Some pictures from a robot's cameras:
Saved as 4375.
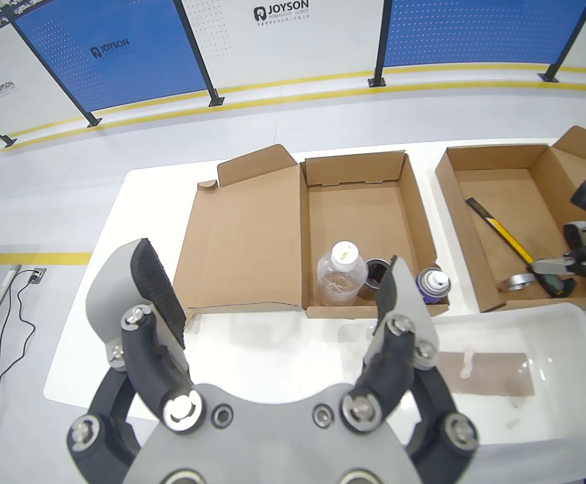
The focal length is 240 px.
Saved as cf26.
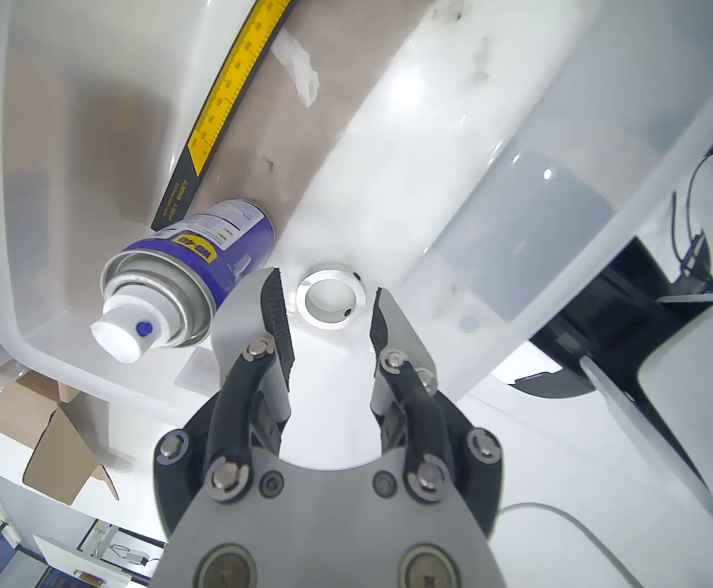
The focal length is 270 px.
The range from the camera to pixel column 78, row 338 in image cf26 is 13.1 cm.
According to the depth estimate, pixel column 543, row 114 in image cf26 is 13.2 cm from the camera.
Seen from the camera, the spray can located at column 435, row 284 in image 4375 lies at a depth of 32.3 cm.
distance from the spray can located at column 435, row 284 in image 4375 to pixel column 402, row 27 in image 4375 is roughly 228.0 cm
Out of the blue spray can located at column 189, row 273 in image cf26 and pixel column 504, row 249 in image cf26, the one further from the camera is pixel column 504, row 249 in image cf26.
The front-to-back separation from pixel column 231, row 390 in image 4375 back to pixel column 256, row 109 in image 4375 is 175.4 cm.
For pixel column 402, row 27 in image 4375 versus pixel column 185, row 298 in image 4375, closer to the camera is pixel column 185, row 298 in image 4375.
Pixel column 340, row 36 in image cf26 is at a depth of 12.7 cm.
